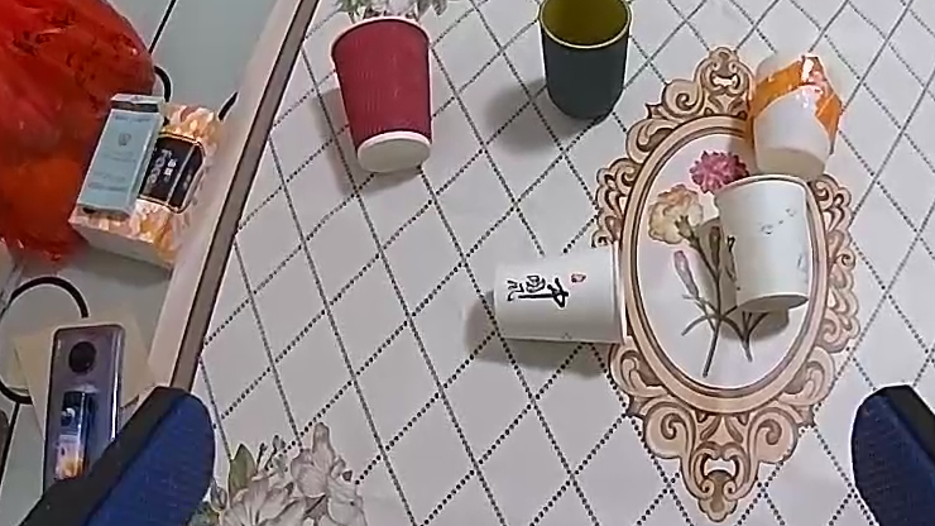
Splitting the image with a vertical line between the phone and the orange-and-white cup near 795,115, is the orange-and-white cup near 795,115 in the right or left part?
=> right
Would the left arm have the shorter reach to the phone, if arms stood at the photo's left and right edges?
=> yes
If the arm must stay on the far side of the orange-and-white cup near 795,115 from the red paper cup near 384,96, which side of the orange-and-white cup near 795,115 should it be on, left or right?
=> right
To tow the white flowered cup near 763,242 closer to the centre of the photo, which side of it should the rope be tied to, left or right?
=> left
Coming at the white flowered cup near 763,242 from the same side as the dark green cup near 584,48: is that the right or left in the camera image?
=> left
